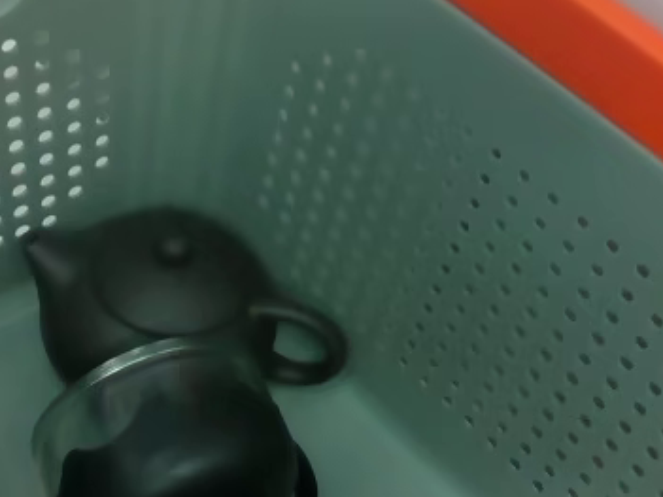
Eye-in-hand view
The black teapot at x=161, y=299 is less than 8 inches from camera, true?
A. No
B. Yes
A. No
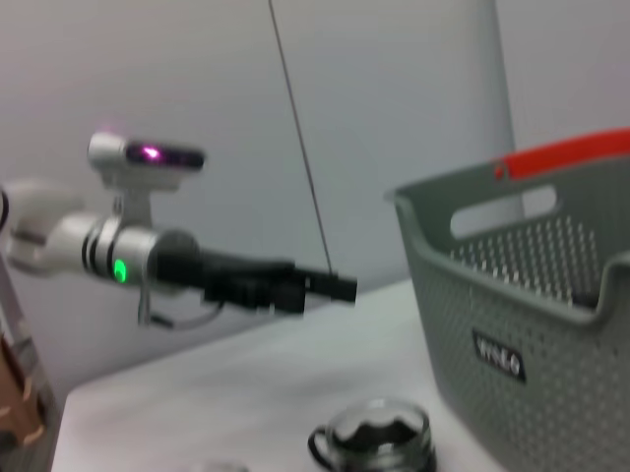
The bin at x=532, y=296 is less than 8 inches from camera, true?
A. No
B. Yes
A. No
